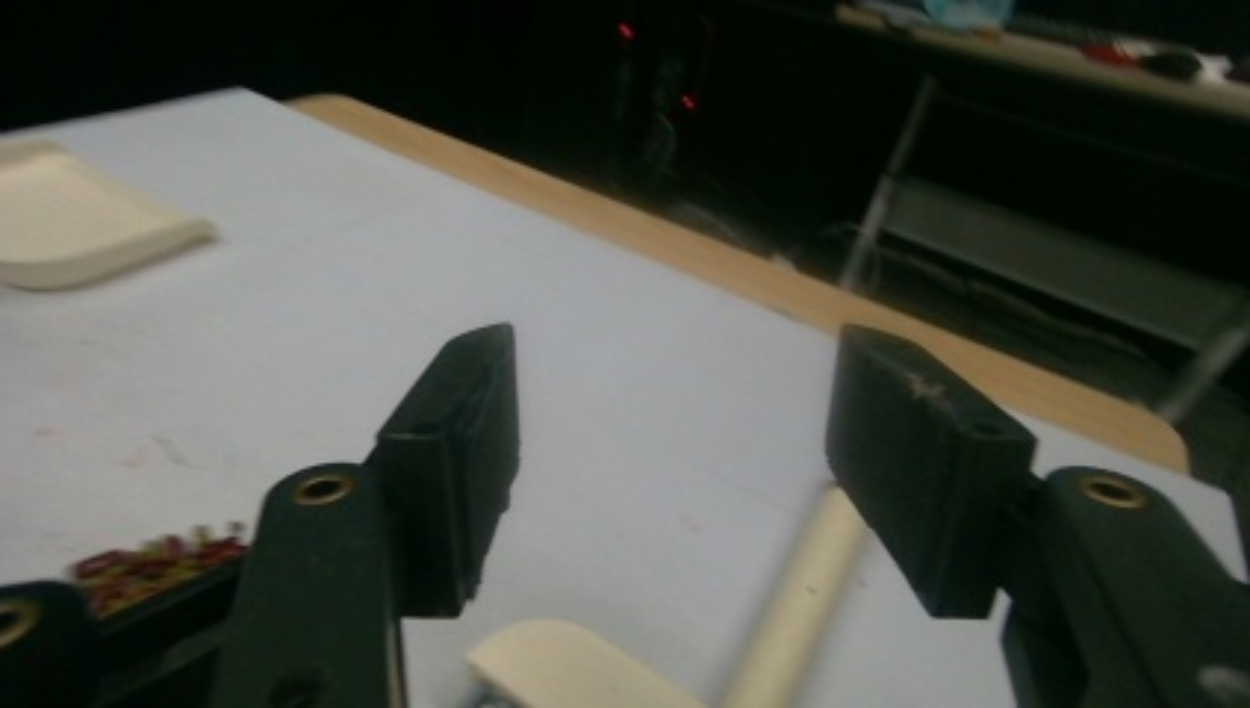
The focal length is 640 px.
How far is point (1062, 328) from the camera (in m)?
1.704
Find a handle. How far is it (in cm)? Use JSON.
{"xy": [797, 606], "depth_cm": 22.7}
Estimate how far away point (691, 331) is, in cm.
38.6
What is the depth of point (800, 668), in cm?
21.7
